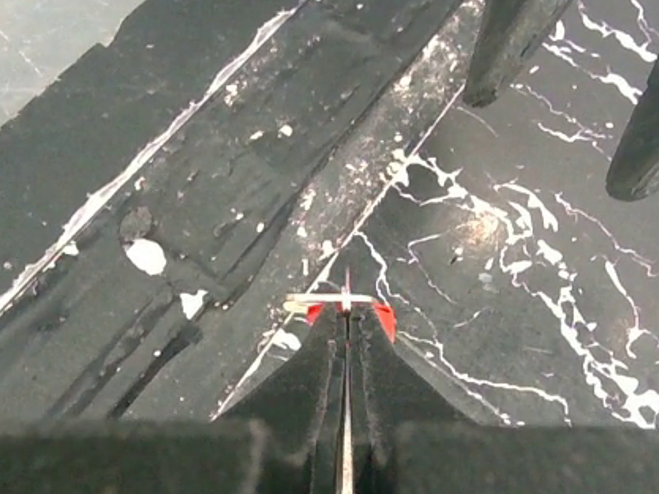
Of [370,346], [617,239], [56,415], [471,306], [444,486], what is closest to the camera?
[444,486]

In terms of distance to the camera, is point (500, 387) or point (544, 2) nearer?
point (544, 2)

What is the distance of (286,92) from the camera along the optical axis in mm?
315

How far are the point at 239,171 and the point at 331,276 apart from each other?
6.7 centimetres

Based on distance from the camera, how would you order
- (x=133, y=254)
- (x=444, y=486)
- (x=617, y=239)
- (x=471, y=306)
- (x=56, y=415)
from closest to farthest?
1. (x=444, y=486)
2. (x=56, y=415)
3. (x=133, y=254)
4. (x=471, y=306)
5. (x=617, y=239)

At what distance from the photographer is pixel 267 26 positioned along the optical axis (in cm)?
32.0

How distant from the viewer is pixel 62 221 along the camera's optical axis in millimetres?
270

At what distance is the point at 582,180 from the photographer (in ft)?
1.098

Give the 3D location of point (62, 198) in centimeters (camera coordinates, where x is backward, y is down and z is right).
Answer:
(-27.3, -2.1, -11.6)

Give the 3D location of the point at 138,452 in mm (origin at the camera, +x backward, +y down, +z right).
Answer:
(-33, 11, -10)

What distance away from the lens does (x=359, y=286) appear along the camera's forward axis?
0.291 m

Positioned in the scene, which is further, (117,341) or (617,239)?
(617,239)

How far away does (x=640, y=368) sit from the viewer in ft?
1.016

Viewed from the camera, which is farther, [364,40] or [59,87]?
[364,40]

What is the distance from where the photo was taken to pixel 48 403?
25.2 centimetres

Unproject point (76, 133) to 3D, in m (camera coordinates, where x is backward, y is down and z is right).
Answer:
(-0.282, -0.051, -0.114)

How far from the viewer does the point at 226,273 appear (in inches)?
11.20

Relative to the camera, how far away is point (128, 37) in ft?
0.988

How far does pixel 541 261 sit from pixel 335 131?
125mm

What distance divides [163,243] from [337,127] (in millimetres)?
105

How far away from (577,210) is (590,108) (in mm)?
67

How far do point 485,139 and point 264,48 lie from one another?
12.6cm

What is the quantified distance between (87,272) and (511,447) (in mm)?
262
